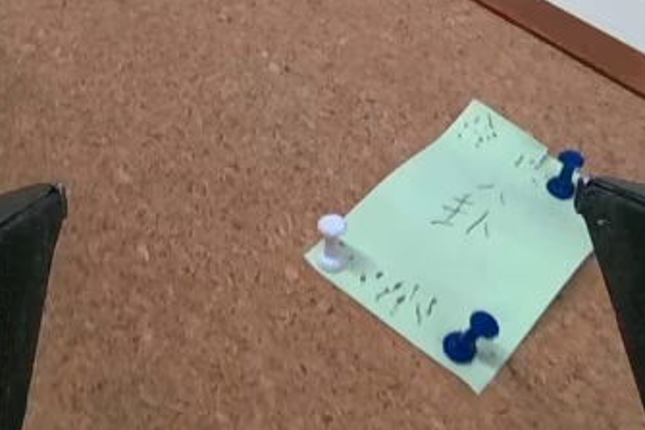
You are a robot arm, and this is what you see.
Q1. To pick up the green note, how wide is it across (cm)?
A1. 4.9 centimeters or so.

